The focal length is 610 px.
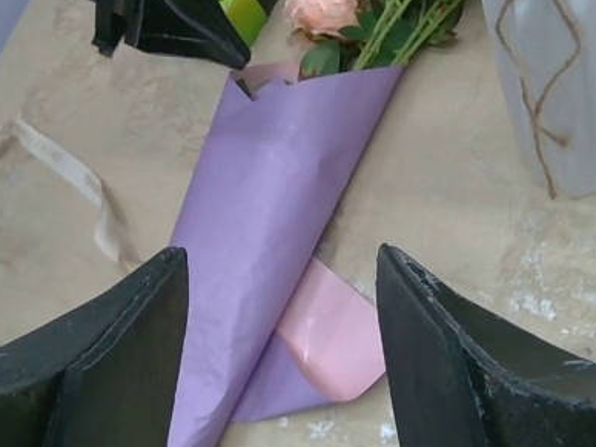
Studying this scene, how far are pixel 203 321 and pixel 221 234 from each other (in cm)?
6.6

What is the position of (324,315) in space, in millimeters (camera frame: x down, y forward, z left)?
(68, 459, -20)

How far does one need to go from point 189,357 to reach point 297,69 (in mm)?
277

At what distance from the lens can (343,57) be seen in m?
0.511

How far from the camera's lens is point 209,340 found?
441 millimetres

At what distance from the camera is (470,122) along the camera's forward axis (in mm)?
468

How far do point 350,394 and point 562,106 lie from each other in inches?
9.31

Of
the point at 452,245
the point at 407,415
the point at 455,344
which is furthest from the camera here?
the point at 452,245

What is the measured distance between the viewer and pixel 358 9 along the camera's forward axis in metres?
0.502

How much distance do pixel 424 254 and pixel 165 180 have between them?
0.270 meters

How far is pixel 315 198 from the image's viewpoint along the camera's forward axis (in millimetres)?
451

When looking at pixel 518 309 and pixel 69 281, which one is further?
pixel 69 281

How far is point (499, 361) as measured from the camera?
0.257ft

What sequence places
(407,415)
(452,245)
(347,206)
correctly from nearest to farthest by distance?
(407,415) → (452,245) → (347,206)

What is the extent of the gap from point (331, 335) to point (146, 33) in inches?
9.94

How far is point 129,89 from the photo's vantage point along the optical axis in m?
0.661

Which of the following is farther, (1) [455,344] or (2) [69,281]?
(2) [69,281]

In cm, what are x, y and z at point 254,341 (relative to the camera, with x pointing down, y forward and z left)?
(8.4, 43.7, 3.1)

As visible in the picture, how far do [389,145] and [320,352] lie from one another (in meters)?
0.173

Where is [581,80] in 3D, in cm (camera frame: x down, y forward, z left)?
(-6.9, 28.8, -13.6)

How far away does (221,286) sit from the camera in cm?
44.7

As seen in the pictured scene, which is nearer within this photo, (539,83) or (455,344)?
(455,344)

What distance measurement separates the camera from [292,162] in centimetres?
45.5
